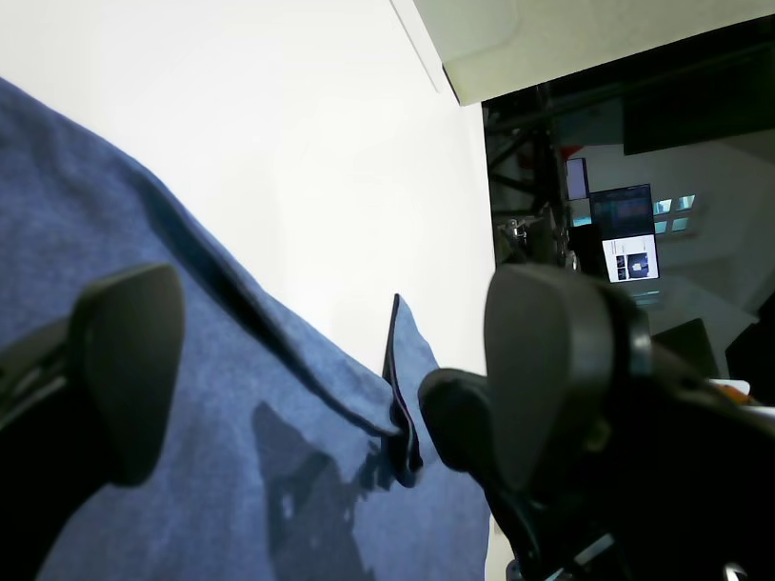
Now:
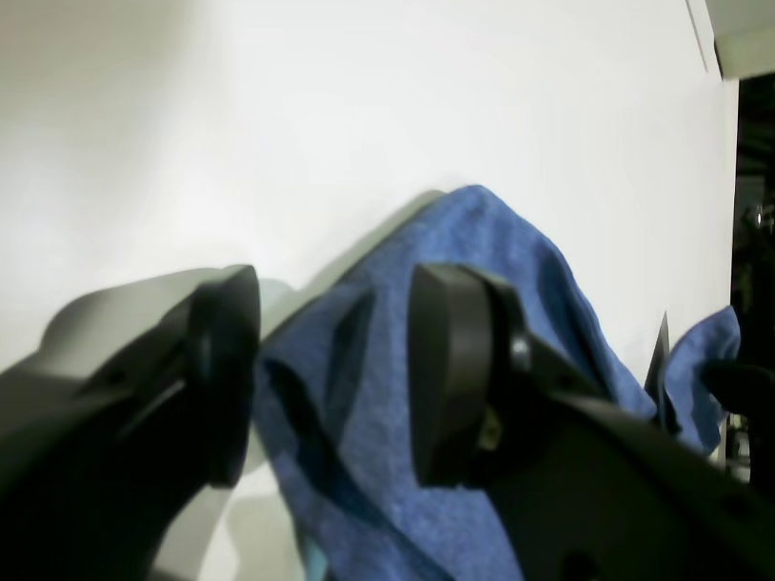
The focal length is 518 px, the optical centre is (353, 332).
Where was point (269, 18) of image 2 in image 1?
out of view
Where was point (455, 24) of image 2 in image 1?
out of view
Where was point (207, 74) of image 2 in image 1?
out of view
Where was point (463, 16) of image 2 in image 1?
out of view
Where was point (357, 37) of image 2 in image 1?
out of view
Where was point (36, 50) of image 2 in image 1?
out of view
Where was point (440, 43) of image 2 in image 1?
out of view
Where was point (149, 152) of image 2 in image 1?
out of view
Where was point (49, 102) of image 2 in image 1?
out of view
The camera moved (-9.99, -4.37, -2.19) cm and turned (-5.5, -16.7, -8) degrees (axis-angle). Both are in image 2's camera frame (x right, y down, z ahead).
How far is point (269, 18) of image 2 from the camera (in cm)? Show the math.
Same point in image 1: out of view, so can't triangulate
Depth by eye ~ 12.8 cm
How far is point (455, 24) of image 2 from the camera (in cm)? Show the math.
Same point in image 1: out of view, so can't triangulate
Depth by eye ~ 18.6 cm
